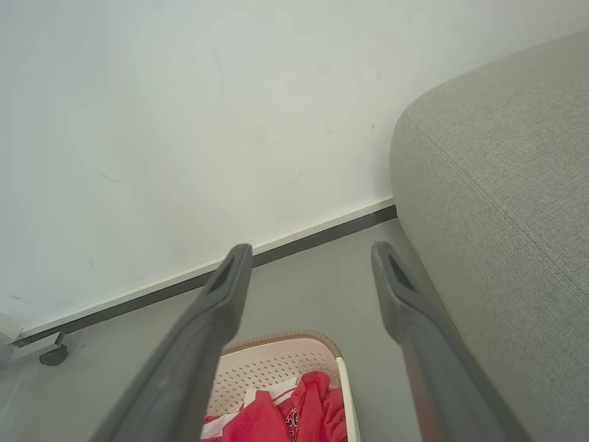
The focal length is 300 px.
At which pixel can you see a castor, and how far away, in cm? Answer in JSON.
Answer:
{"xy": [48, 355], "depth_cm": 83.8}

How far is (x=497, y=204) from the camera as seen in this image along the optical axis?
0.890 ft

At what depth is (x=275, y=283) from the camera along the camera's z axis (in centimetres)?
77.0

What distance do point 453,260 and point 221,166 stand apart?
512 mm

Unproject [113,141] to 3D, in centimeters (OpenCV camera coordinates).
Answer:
(-36.1, -15.8, 63.9)

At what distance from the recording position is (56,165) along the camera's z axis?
0.659 meters

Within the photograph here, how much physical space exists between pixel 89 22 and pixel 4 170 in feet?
1.223

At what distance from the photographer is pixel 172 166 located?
673 millimetres

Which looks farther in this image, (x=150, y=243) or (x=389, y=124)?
(x=150, y=243)

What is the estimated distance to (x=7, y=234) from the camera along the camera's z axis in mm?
745

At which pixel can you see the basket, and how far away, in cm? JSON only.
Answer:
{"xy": [280, 363], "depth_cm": 50.3}

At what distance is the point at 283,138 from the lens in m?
0.648

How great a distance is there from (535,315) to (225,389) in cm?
50.5

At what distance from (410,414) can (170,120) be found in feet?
2.230

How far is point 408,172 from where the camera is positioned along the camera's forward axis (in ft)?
1.471

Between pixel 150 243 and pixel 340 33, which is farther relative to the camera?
pixel 150 243

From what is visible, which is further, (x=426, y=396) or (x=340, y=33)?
(x=340, y=33)

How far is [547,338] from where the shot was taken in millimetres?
200

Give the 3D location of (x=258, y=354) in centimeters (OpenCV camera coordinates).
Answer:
(-6.0, 22.4, 49.3)
